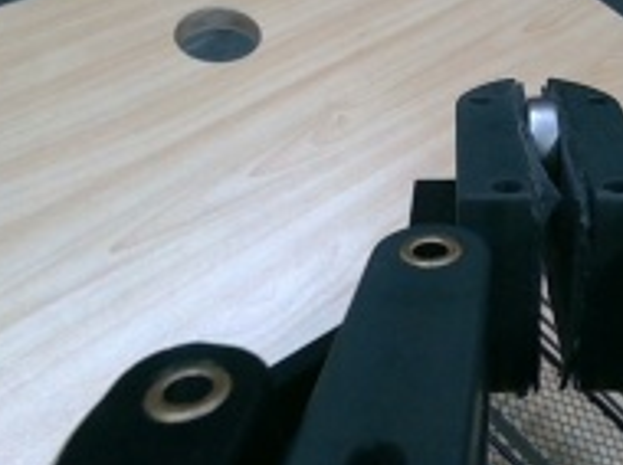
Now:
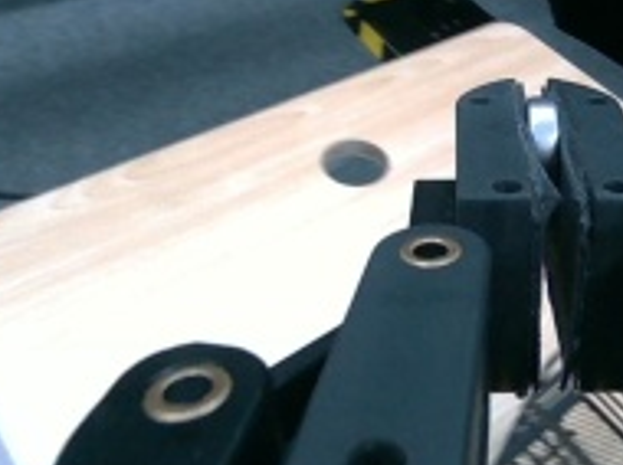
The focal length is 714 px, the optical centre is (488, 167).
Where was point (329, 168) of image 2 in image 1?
[185, 43]
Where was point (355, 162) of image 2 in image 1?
[219, 35]
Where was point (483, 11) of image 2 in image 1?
out of view
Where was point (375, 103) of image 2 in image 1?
out of view
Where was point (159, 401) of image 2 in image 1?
on the gripper
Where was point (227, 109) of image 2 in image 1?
hidden
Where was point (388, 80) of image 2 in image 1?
out of view
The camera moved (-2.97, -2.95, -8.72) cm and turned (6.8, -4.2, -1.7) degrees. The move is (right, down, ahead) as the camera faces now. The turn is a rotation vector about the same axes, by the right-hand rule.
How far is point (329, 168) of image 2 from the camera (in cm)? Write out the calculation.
Same point in image 1: (185, 43)
Lens distortion: small
Without the rotation = (185, 43) rotated by (-6.8, 4.2, 1.7) degrees = (251, 123)
Shift in x = 251 - 329 = -78 px
Pixels from centre = 251 - 488 = -237 px
Depth = (focal length * move right - pixels from centre * move ahead) / shift = (714 * (-2.97) - (-237) * (-8.72)) / (-78) = (-2120.58 - 2066.64) / (-78) = -4187.22 / (-78) = 53.7 cm
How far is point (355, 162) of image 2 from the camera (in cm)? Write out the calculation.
Same point in image 1: (219, 35)
Lens distortion: small
Without the rotation = (219, 35) rotated by (-6.8, 4.2, 1.7) degrees = (283, 116)
Shift in x = 283 - 355 = -72 px
Pixels from centre = 283 - 488 = -205 px
Depth = (focal length * move right - pixels from centre * move ahead) / shift = (714 * (-2.97) - (-205) * (-8.72)) / (-72) = (-2120.58 - 1787.6) / (-72) = -3908.18 / (-72) = 54.3 cm
